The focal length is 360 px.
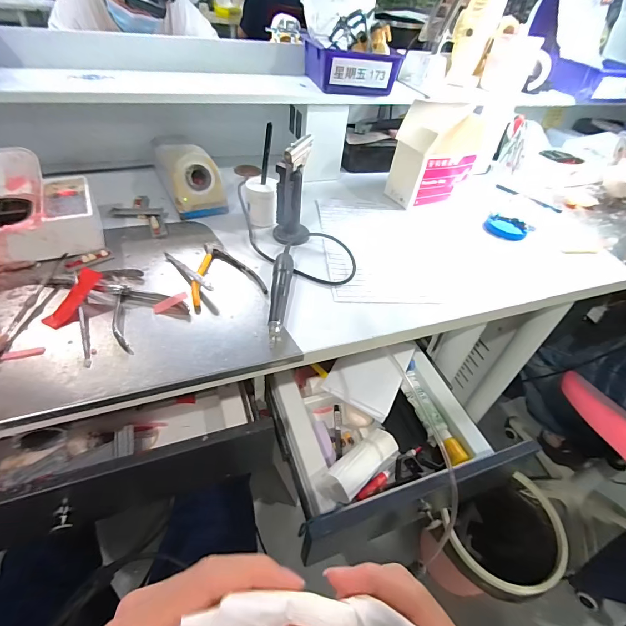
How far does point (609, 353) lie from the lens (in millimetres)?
833

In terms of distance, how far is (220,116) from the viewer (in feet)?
2.46

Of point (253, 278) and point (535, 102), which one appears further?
point (535, 102)

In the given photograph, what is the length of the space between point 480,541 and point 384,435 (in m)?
0.80

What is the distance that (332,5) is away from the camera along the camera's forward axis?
0.69 metres

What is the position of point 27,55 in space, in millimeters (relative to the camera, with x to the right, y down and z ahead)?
(-499, -450, 626)

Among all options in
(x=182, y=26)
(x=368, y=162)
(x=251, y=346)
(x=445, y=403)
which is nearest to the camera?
(x=251, y=346)

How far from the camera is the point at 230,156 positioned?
793 millimetres

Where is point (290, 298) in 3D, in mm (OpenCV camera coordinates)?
(-31, -19, 494)

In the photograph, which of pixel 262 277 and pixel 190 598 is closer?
pixel 190 598

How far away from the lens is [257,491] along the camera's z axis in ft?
3.55

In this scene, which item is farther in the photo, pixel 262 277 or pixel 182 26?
pixel 182 26

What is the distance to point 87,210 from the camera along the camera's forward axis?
494mm

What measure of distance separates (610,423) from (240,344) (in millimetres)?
828

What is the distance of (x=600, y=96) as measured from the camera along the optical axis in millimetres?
848

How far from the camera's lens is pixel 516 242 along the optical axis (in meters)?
0.68

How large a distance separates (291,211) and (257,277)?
0.424 feet

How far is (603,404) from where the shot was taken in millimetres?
789

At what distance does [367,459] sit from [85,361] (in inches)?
13.95

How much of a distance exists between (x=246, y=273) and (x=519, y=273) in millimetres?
451

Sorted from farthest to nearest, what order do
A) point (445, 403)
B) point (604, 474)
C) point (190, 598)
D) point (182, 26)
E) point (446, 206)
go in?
point (182, 26)
point (604, 474)
point (446, 206)
point (445, 403)
point (190, 598)

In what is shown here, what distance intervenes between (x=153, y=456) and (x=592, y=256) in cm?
80.2

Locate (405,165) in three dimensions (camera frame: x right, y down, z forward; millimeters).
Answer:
(183, -291, 708)
